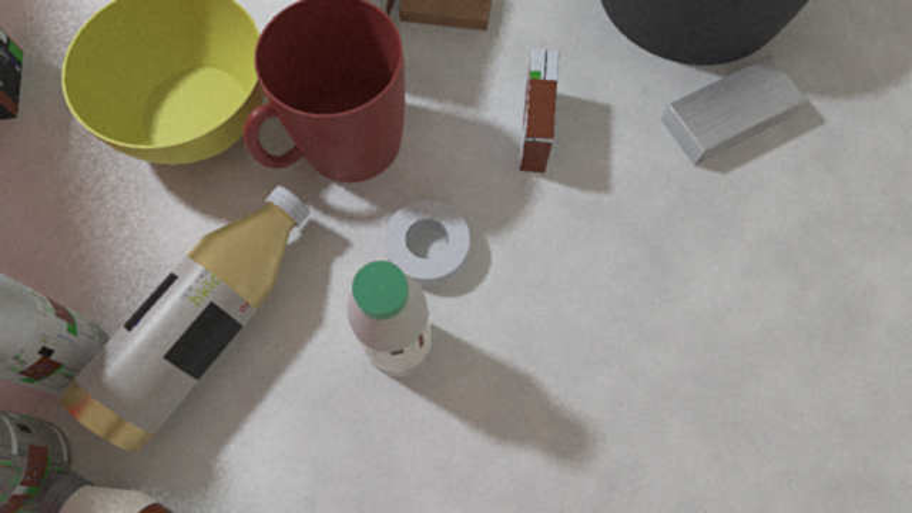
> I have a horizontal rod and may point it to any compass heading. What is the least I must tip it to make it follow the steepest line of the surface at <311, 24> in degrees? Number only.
88
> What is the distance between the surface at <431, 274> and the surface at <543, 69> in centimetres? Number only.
17.5
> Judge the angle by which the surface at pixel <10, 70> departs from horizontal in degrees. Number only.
90
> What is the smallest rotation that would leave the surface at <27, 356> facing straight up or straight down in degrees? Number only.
90
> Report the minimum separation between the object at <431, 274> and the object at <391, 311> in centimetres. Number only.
2.1
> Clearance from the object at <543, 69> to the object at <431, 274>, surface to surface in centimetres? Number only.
6.5
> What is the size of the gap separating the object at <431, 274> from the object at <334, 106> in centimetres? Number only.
3.9
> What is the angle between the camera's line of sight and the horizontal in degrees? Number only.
69
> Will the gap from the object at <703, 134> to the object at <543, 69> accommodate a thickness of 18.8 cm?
no
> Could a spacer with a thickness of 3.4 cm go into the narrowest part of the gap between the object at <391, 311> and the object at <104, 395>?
yes
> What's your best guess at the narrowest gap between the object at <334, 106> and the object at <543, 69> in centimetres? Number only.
8.9
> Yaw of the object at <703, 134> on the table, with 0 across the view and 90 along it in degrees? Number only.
28
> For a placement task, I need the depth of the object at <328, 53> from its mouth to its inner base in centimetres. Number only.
10.2
